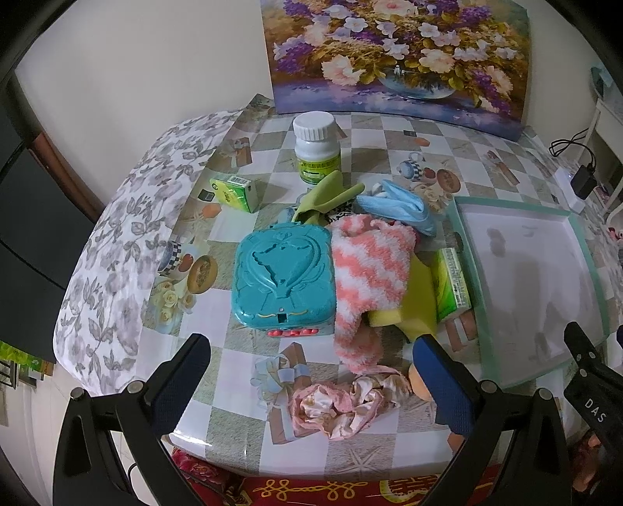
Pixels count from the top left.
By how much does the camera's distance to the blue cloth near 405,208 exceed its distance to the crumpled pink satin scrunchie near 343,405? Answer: Approx. 4.8 centimeters
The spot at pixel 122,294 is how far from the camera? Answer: Approx. 28.4 centimeters
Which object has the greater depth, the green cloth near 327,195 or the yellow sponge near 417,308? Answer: The green cloth
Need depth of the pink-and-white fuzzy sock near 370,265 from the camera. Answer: Approx. 14.4 centimeters
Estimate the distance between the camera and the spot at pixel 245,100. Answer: Approx. 50.0 centimeters
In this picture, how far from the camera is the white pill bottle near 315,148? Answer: Approx. 25.8 centimeters
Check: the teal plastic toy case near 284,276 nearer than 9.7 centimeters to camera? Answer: No
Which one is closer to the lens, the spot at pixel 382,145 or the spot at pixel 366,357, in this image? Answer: The spot at pixel 366,357
